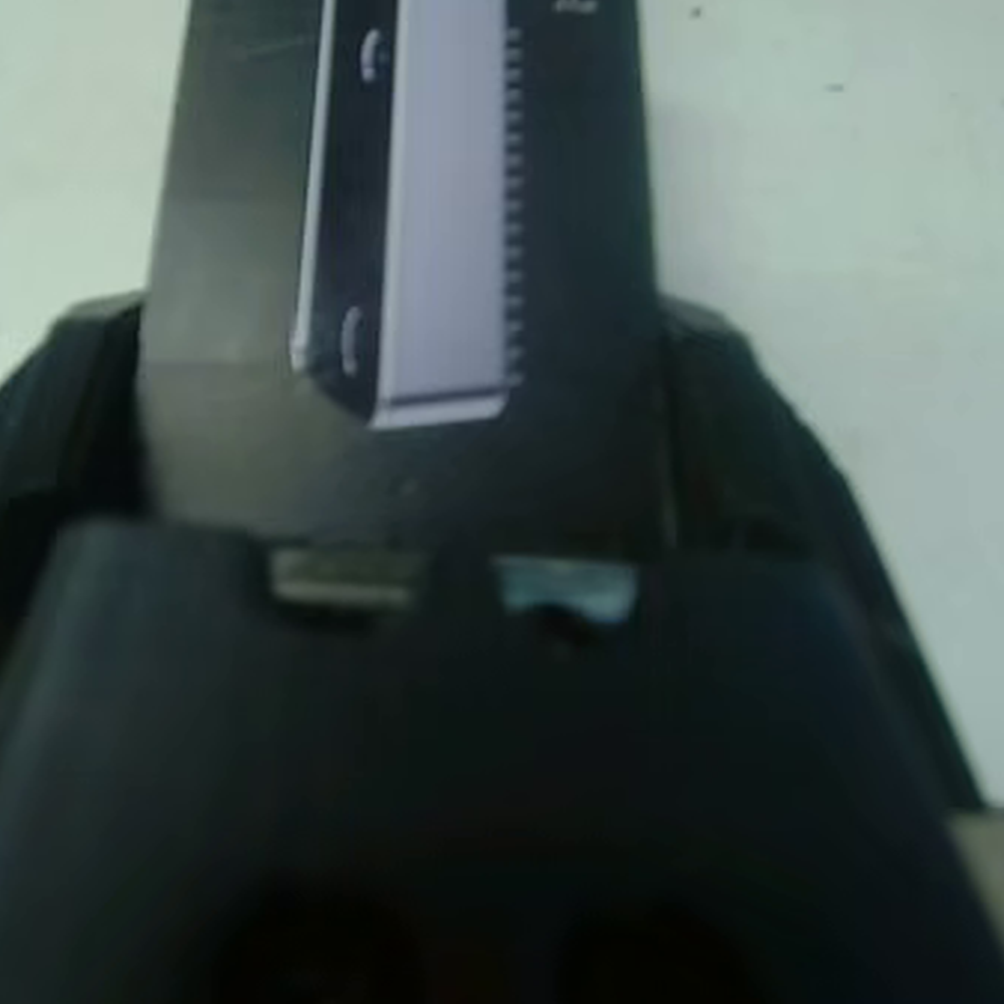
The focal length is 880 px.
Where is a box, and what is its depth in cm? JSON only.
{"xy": [400, 332], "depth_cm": 9.4}
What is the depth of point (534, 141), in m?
0.101
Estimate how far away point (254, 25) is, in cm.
10.6
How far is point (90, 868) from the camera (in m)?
0.041
